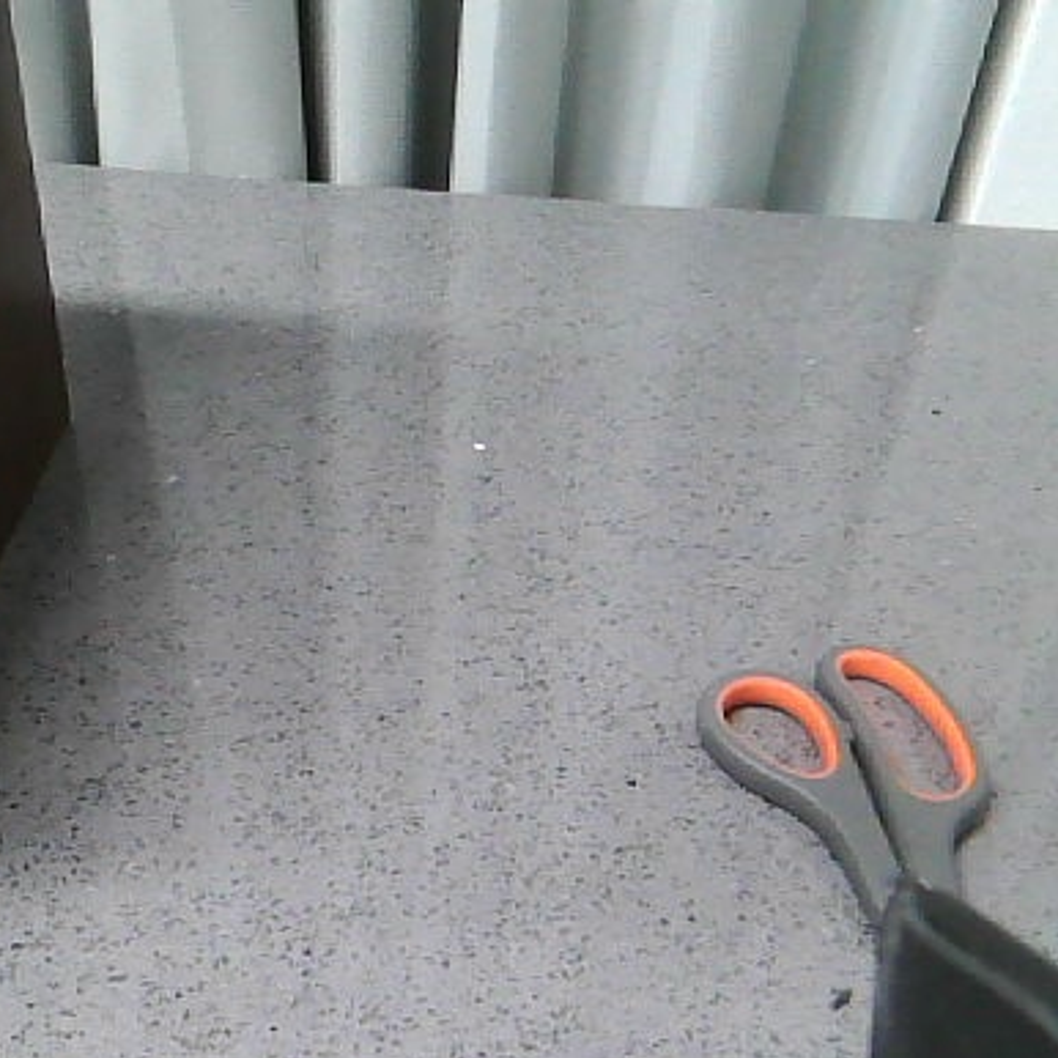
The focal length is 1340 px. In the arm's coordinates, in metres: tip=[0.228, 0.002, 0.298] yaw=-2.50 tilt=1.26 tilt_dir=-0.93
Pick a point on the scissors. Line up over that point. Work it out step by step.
Scissors: at (859, 746)
Where the gripper would land: below the picture
Gap right in the picture ~ 0.133 m
Gap up in the picture ~ 0.210 m
Picture right, in the arm's axes = (cos(yaw), sin(yaw)) = (cos(-2.50), sin(-2.50)) = (-0.801, -0.598)
Picture up, in the arm's axes = (-sin(yaw), cos(yaw)) = (0.598, -0.801)
Move = gap right * picture right + gap up * picture up = 0.133 * (-0.801, -0.598) + 0.210 * (0.598, -0.801) = (0.019, -0.248) m
Goal = tip + move = (0.228, 0.002) + (0.019, -0.248) = (0.247, -0.246) m
Distance to move = sqrt(0.019**2 + (-0.248)**2) = 0.249 m
Lined up before moving (within 0.02 m)? 0.249 >= 0.02, so no
